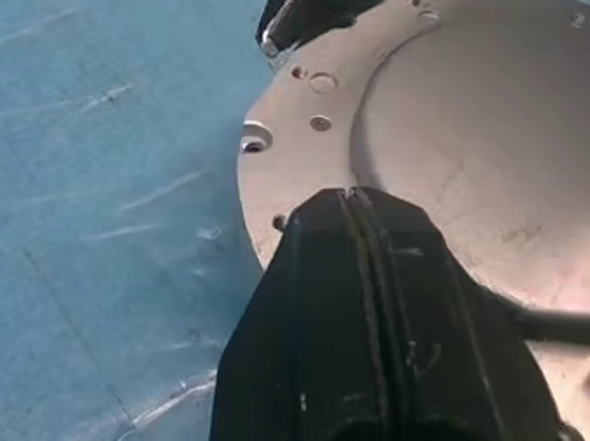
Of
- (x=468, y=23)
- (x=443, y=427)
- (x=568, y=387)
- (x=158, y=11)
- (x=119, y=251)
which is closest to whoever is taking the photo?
(x=443, y=427)

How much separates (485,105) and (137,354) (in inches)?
3.18

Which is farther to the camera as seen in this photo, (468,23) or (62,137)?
(62,137)

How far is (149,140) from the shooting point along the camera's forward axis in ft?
0.542

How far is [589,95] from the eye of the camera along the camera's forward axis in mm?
118

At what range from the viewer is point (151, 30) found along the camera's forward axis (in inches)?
7.36

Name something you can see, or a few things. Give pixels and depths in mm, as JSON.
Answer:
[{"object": "motor housing", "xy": [316, 104], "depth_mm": 122}]

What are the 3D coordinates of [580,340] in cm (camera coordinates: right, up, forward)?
(4.0, -1.7, 9.9)

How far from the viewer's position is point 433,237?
0.081 meters

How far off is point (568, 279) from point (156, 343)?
0.256 feet

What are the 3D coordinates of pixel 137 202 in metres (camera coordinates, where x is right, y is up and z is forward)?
(-0.036, 0.004, 0.155)

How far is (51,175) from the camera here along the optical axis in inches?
6.20

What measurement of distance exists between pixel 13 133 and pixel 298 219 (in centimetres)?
10.3

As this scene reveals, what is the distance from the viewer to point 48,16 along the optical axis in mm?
187

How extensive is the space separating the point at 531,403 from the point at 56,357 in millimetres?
98

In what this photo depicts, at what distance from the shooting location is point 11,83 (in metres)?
0.172

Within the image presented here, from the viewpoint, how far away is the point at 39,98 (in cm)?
17.0

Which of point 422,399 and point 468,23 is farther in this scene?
point 468,23
